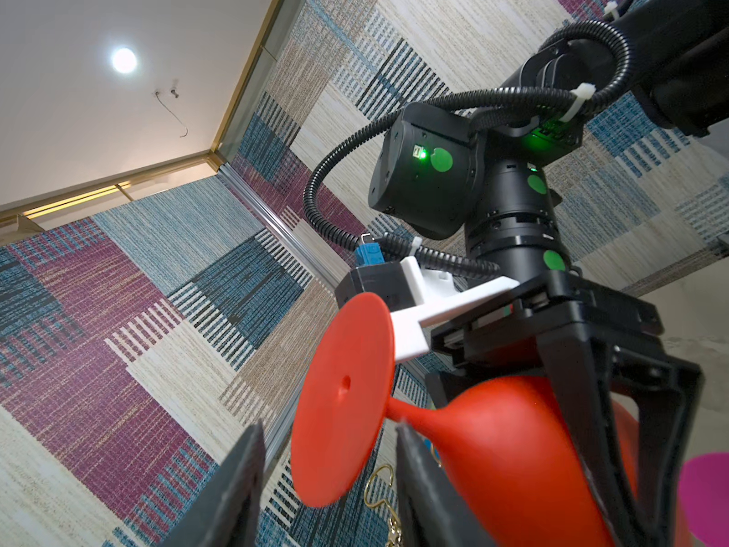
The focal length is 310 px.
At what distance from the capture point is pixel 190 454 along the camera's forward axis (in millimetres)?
508

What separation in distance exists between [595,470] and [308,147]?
82.4cm

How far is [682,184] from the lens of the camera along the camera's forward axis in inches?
26.00

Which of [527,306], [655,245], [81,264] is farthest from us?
[655,245]

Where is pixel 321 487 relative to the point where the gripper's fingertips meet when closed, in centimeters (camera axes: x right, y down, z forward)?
(-0.4, 2.4, 1.8)

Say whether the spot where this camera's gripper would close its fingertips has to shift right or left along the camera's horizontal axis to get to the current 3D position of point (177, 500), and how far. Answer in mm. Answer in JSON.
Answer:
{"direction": "left", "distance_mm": 290}

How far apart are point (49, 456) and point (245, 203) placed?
27.42 inches

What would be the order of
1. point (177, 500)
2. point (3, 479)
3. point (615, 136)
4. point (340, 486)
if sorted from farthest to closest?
point (615, 136)
point (177, 500)
point (3, 479)
point (340, 486)

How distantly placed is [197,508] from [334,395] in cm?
7.6

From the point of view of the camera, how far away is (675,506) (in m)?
0.119

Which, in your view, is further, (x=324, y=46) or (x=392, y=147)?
(x=324, y=46)

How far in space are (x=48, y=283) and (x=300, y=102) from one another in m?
0.639

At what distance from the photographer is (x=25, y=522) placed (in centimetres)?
34.5

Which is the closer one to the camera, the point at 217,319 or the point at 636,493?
the point at 636,493

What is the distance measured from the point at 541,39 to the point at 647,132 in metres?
0.256

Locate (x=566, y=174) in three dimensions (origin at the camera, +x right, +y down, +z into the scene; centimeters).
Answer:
(41.8, -19.6, 69.7)

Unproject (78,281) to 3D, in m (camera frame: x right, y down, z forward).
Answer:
(-0.521, 0.013, 0.499)

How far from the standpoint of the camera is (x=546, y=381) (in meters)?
0.153

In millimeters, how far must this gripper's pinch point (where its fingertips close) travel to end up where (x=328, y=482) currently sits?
27

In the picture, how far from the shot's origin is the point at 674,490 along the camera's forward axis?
12.0 centimetres

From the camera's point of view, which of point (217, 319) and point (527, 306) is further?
point (217, 319)

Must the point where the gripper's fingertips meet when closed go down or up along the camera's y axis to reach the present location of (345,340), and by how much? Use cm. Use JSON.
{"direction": "up", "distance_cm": 1.9}

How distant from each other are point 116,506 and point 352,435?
0.536m

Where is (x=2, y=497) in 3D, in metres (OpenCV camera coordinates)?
(-0.455, 0.265, 0.339)

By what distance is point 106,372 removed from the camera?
1.547ft

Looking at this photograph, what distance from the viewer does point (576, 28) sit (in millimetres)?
221

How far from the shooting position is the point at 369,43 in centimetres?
66.2
